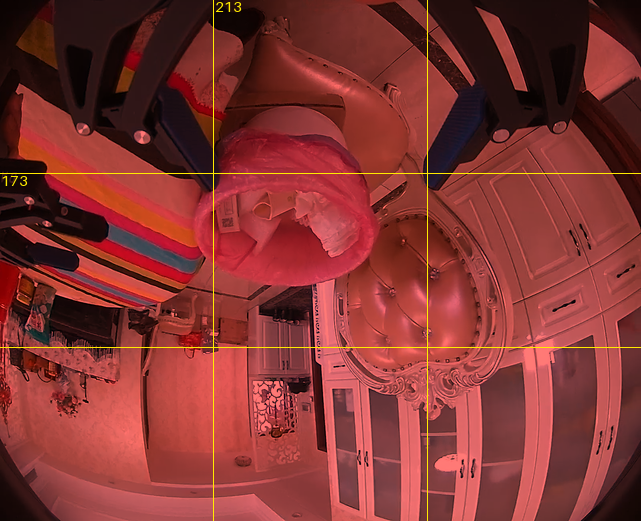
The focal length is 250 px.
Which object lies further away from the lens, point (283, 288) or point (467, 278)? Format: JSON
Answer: {"value": "point (283, 288)"}
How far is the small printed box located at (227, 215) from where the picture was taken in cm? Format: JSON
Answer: {"value_cm": 33.5}
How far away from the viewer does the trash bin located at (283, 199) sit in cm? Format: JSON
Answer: {"value_cm": 33.0}
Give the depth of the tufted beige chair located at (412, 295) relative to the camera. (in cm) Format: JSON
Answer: {"value_cm": 53.7}
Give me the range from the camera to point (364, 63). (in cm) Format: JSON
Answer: {"value_cm": 70.9}
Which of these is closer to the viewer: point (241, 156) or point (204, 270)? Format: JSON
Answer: {"value": "point (241, 156)"}
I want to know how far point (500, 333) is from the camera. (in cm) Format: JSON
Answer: {"value_cm": 36.3}
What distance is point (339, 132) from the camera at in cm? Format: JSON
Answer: {"value_cm": 36.5}
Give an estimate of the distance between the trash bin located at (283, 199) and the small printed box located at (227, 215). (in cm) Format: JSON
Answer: {"value_cm": 8.6}
